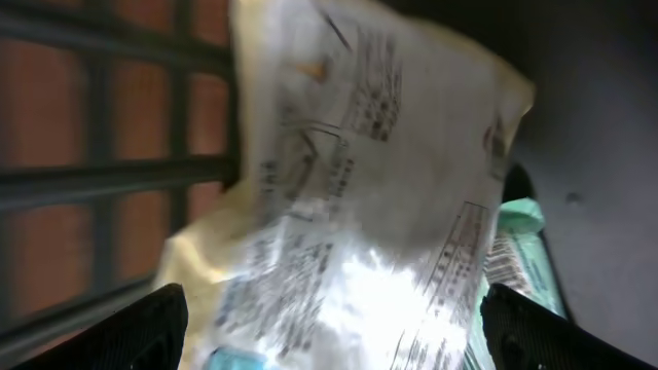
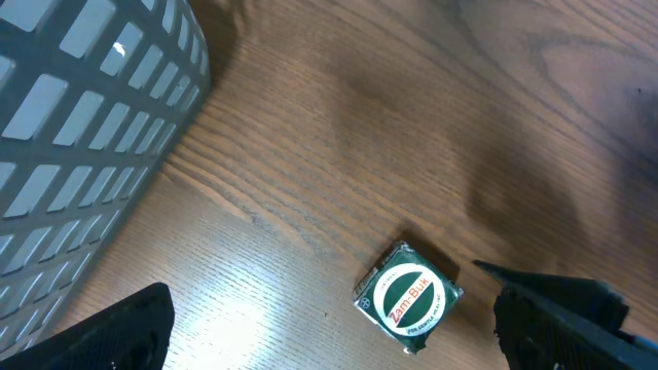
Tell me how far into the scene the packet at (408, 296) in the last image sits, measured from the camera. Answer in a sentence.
The estimated depth of the packet at (408, 296) in the last image from the camera is 261 millimeters.
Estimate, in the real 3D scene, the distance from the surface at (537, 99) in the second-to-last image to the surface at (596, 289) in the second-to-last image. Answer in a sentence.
The distance separating the surface at (537, 99) in the second-to-last image and the surface at (596, 289) in the second-to-last image is roughly 90 millimeters.
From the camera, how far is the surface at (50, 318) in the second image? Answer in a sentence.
The scene depth at the surface at (50, 318) in the second image is 247 millimeters.
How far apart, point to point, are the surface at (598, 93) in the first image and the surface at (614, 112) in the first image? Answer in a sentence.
Between the surface at (598, 93) in the first image and the surface at (614, 112) in the first image, the distance is 10 millimeters.
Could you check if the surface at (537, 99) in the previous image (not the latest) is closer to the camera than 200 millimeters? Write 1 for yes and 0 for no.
1
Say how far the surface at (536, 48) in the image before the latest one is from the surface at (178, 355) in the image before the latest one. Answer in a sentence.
Measured point to point, the surface at (536, 48) in the image before the latest one and the surface at (178, 355) in the image before the latest one are 182 millimeters apart.
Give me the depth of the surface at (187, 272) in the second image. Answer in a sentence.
Along the camera's viewing axis, the surface at (187, 272) in the second image is 287 millimeters out.
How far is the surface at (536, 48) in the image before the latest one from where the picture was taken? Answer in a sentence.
The surface at (536, 48) in the image before the latest one lies at roughly 148 millimeters from the camera.
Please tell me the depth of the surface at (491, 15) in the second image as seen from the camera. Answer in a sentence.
The surface at (491, 15) in the second image is at a depth of 296 millimeters.
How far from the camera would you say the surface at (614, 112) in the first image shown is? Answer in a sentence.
Seen from the camera, the surface at (614, 112) in the first image shown lies at a depth of 138 millimeters.
